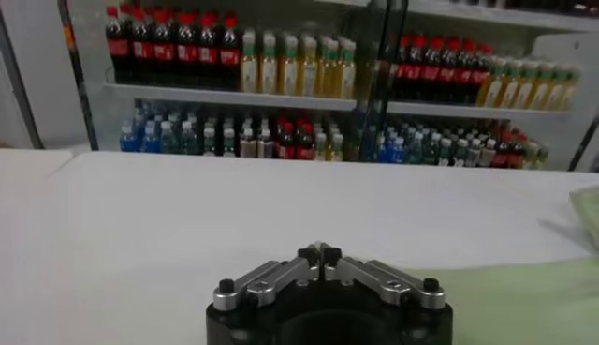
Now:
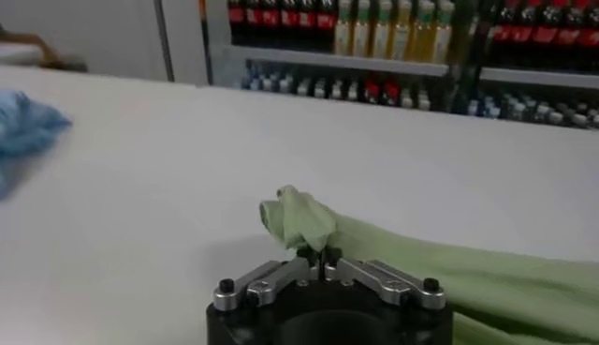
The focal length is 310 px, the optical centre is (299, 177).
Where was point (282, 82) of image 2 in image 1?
[184, 124]
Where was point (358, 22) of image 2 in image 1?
[266, 59]
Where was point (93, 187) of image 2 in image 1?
out of view
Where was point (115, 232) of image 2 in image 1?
out of view
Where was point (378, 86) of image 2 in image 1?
[291, 123]
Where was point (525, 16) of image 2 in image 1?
[414, 56]
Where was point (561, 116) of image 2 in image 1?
[449, 142]
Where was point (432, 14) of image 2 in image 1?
[337, 52]
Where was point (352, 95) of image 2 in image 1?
[265, 133]
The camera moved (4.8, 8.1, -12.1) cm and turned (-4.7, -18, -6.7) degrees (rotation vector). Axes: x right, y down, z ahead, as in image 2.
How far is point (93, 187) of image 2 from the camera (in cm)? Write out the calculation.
In image 1: out of view, so can't triangulate
Depth by eye ~ 34.9 cm
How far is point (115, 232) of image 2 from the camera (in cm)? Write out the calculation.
In image 1: out of view, so can't triangulate
Depth by eye ~ 29.5 cm
